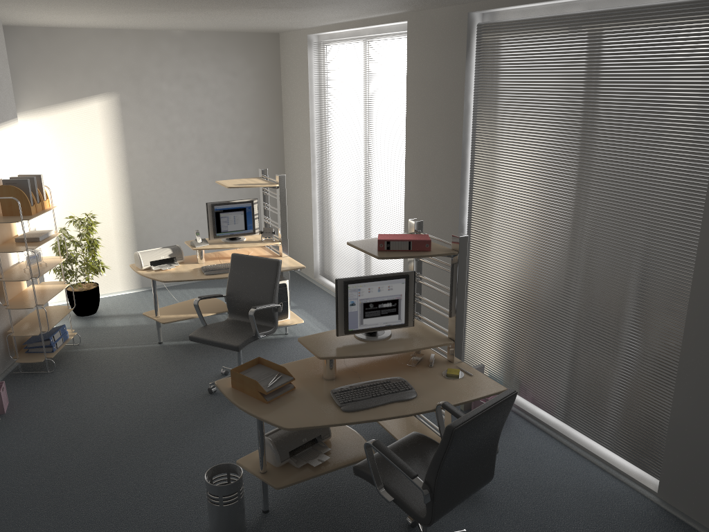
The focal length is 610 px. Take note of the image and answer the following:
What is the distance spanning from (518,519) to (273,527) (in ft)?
4.67

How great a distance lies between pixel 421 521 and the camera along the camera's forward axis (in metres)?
2.90

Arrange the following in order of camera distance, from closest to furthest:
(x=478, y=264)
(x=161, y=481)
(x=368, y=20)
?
(x=161, y=481) < (x=478, y=264) < (x=368, y=20)

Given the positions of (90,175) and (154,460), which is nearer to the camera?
(154,460)

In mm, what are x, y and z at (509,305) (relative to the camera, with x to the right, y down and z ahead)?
(1196, 302, 4744)

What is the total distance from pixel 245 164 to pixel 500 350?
4.28 m

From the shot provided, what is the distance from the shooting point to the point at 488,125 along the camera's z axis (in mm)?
4640

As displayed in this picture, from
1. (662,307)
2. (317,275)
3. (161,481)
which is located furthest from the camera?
(317,275)

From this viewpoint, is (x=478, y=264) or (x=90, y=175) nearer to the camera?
(x=478, y=264)

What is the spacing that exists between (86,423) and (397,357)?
246 cm

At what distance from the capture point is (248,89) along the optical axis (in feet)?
24.7

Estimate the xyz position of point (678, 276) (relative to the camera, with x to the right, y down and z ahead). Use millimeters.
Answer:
(1831, 57, 3466)

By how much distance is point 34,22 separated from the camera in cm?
580

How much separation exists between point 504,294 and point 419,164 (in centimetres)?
140

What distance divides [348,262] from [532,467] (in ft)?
11.3

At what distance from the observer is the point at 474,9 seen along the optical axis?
14.7 ft

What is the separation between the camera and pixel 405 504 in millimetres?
2969

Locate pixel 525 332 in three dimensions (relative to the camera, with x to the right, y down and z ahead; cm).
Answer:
(129, 50, 463)

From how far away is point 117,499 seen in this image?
12.4 ft

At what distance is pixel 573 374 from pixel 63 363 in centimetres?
439

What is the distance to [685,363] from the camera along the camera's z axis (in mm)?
3440

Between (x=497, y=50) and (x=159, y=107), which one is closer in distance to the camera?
(x=497, y=50)

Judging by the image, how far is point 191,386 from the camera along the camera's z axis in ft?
16.9
